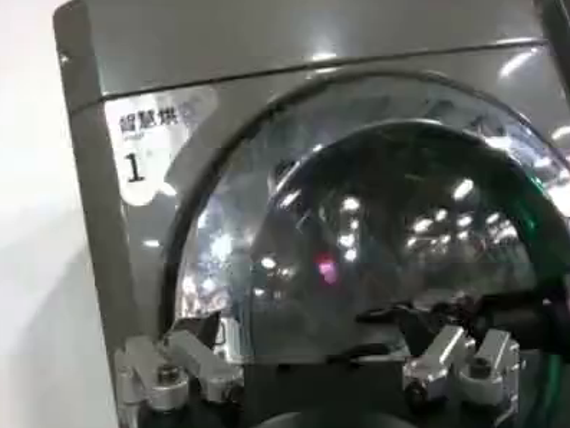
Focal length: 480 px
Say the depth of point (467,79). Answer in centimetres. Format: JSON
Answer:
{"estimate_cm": 64.4}
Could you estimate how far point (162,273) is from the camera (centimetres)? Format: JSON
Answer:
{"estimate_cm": 51.7}
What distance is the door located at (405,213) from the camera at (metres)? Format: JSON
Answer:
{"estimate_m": 0.594}
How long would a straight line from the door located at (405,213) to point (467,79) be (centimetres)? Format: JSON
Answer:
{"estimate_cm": 21.4}
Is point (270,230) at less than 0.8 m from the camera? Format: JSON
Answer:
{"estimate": true}
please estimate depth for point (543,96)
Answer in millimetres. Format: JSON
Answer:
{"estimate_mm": 663}
